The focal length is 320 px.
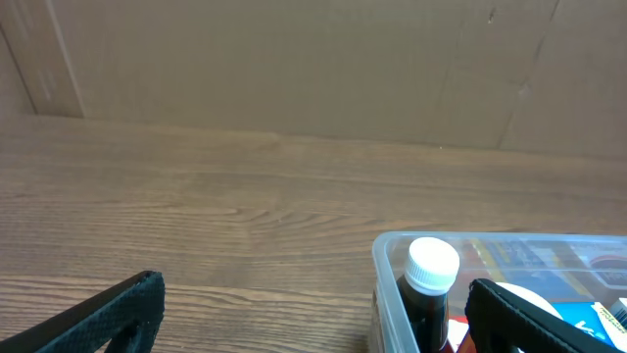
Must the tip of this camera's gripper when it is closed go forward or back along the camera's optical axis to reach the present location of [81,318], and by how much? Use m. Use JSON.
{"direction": "back", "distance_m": 0.031}

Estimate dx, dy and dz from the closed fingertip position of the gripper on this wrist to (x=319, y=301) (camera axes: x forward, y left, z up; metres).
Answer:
(0.195, -0.005, -0.080)

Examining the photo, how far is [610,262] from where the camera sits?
25.3 cm

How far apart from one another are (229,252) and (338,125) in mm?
347

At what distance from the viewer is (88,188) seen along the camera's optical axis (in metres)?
0.412

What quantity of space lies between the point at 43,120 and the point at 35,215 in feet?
1.078

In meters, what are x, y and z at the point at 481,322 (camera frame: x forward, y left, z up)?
(0.088, -0.047, -0.040)

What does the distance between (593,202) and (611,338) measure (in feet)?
1.065

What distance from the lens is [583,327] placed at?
9.77 inches

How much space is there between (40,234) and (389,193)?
0.418 m

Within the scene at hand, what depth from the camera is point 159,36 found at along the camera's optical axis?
521mm

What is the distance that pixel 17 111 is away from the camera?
1.930 ft

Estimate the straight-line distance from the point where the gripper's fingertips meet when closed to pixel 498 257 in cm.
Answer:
20.5

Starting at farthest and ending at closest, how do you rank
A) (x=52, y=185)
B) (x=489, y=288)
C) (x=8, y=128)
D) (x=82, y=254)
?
(x=8, y=128) → (x=52, y=185) → (x=82, y=254) → (x=489, y=288)

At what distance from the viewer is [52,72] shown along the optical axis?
21.69 inches

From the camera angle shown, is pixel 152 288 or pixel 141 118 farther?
pixel 141 118

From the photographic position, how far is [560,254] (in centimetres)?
24.5

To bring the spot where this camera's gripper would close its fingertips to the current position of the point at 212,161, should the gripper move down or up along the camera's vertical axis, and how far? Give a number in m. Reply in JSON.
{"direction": "up", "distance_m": 0.059}

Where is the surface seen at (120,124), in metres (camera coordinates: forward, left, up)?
(0.594, 0.367, 0.101)

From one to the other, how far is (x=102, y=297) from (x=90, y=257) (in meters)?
0.300

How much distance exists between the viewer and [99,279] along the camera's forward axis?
0.291m

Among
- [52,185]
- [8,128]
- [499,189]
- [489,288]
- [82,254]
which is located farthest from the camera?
[8,128]

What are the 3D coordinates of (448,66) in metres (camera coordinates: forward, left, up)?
(0.547, -0.230, 0.192)

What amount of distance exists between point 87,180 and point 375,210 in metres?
0.389

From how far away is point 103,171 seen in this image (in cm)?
45.0

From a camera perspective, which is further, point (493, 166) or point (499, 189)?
point (493, 166)

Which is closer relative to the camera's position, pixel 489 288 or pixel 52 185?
pixel 489 288
